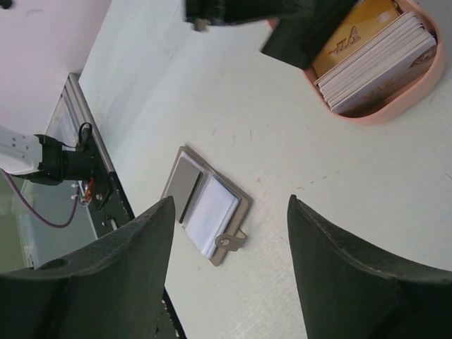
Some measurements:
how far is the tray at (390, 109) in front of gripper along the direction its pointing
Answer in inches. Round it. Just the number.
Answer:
4
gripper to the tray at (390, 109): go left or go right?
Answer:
right
